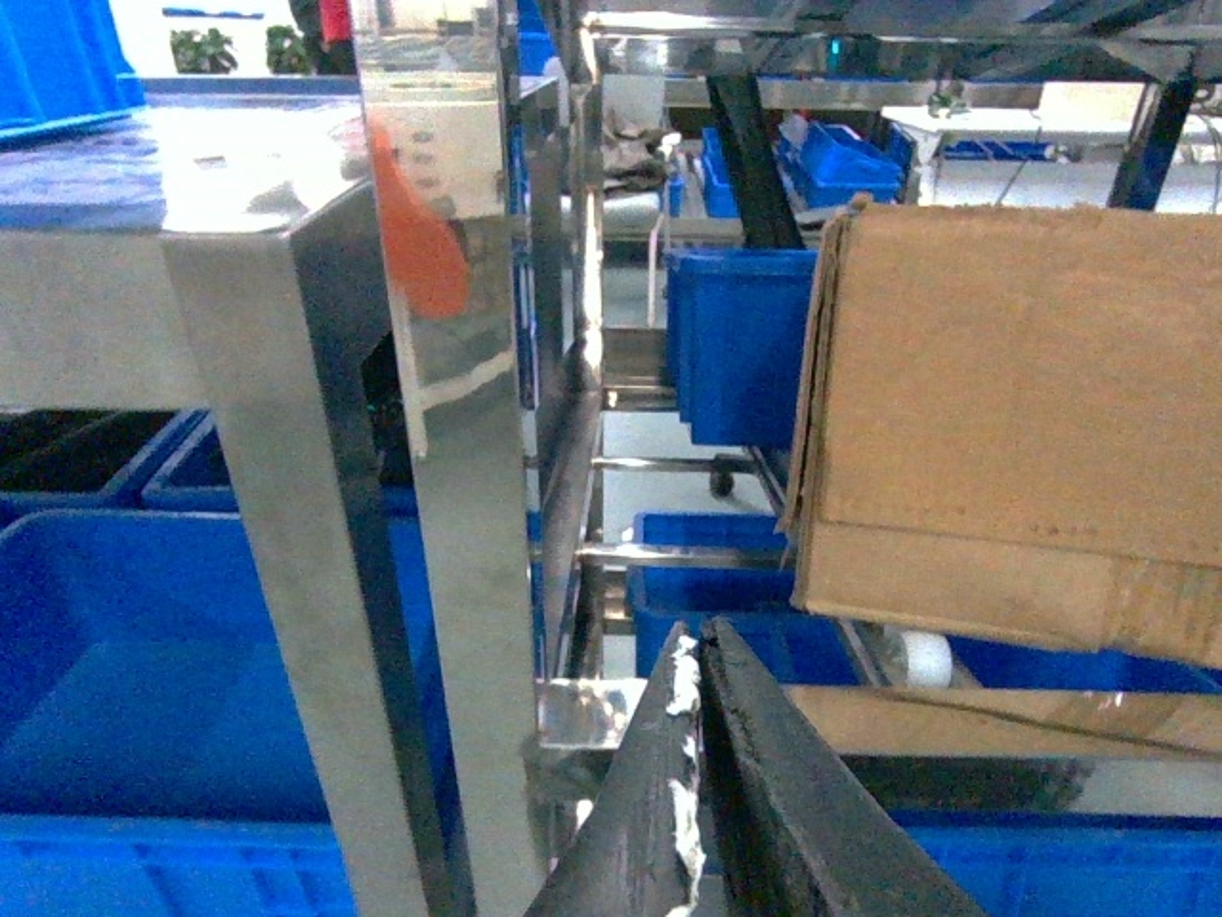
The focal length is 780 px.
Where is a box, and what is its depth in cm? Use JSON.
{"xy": [1032, 423], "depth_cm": 34.1}
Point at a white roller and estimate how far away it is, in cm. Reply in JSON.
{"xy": [921, 660], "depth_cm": 37.4}
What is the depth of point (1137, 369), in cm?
32.5
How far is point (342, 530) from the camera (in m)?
0.273
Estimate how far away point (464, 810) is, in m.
0.348
